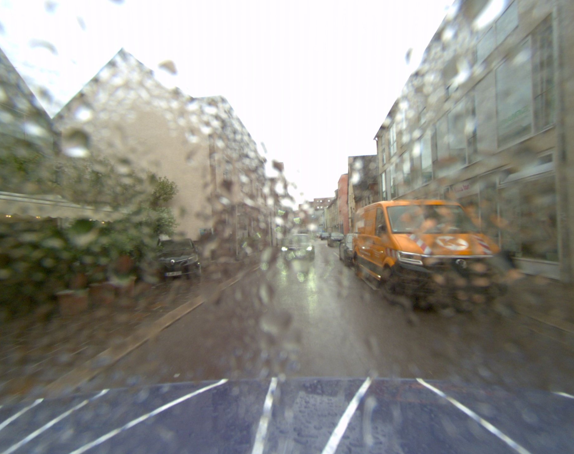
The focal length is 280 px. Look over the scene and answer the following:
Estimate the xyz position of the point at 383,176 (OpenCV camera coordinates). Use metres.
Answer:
(8.34, -4.35, 25.19)

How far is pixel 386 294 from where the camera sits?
6.05 m

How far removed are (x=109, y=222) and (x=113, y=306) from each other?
203 cm

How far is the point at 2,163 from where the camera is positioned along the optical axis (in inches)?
306

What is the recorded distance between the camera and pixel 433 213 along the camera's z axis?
20.9 ft

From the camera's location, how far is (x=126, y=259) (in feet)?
21.9

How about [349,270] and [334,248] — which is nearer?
[349,270]

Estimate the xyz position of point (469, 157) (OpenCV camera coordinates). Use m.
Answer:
(6.65, -2.53, 10.73)

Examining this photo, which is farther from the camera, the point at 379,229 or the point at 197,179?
the point at 197,179

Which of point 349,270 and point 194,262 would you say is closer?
point 194,262

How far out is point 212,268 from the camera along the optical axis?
13248 mm

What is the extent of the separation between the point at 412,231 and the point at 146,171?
12687 millimetres

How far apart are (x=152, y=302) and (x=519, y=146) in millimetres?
10519

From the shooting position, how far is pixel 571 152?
6.47m

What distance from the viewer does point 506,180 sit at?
890cm

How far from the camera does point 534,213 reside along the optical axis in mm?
7659

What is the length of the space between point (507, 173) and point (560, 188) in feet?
6.52

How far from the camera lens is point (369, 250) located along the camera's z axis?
7687 millimetres

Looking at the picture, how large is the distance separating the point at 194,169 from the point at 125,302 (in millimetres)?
8567

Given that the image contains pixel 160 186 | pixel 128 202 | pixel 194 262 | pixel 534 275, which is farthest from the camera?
pixel 160 186

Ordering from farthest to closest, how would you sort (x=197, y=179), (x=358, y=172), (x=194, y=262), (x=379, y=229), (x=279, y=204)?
(x=358, y=172) > (x=279, y=204) > (x=197, y=179) > (x=194, y=262) > (x=379, y=229)

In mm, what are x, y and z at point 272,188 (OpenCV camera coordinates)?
(-1783, -4390, 32500)

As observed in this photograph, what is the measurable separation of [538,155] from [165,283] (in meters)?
10.9
